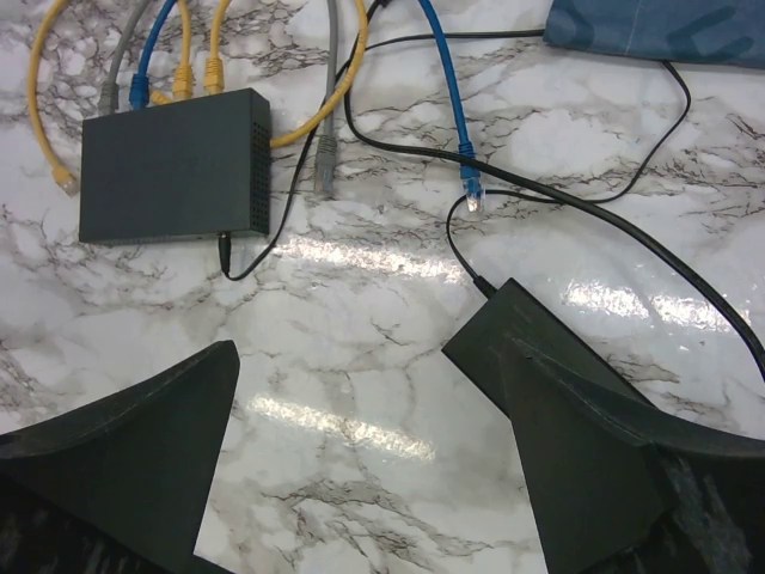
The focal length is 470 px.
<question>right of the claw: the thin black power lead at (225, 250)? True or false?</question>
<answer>False</answer>
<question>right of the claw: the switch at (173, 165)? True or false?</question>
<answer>False</answer>
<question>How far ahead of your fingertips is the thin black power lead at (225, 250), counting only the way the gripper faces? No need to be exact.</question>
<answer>16 cm</answer>
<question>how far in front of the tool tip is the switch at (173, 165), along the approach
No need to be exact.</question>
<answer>21 cm</answer>
